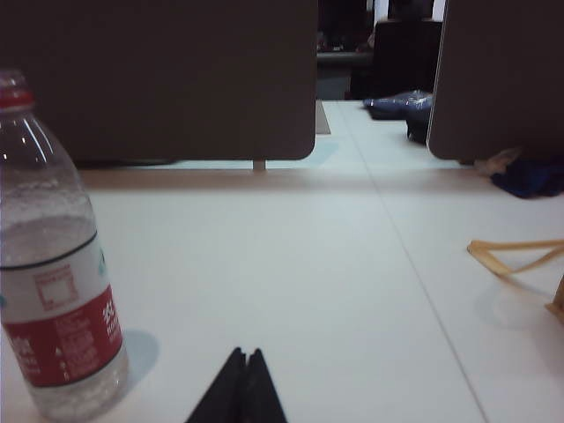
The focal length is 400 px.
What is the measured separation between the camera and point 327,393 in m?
0.29

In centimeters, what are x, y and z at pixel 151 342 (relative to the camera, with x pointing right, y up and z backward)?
(-11.5, -11.2, -34.2)

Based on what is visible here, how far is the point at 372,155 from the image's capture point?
0.82m

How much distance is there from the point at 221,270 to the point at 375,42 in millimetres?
2807

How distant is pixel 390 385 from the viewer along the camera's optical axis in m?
0.30

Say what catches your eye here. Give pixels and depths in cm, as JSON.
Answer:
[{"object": "tan strap", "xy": [515, 256], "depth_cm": 46.2}]

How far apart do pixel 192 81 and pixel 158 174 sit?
0.18 m

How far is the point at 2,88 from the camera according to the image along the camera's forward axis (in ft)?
0.68

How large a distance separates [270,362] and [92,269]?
0.15 meters

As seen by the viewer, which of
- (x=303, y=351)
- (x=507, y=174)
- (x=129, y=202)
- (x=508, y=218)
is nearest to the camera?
(x=303, y=351)

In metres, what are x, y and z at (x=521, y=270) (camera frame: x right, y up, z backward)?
(0.253, -0.066, -0.435)

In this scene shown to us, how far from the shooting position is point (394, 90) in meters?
2.95

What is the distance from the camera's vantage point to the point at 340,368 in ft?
1.03

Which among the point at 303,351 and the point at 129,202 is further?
the point at 129,202

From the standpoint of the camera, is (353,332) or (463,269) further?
(463,269)

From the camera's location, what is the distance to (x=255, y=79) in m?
0.66

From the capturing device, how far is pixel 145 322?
364 mm

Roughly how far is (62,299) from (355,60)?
3.75 metres
